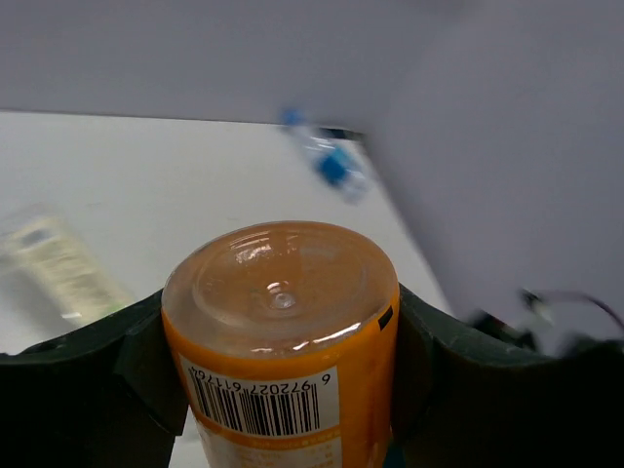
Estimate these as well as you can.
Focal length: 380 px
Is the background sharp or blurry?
Blurry
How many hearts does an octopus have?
An octopus has three hearts.
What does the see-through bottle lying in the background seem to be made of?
Clear plastic
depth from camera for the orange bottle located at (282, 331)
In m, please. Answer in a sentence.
The orange bottle located at (282, 331) lies at roughly 0.087 m from the camera.
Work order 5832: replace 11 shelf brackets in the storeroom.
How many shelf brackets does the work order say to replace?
The work order says to replace 11 shelf brackets.
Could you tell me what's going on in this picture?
A gripper is holding an orange container with a barcode label upside down, with a white surface and a few blurry items, including a clear bottle, behind it.
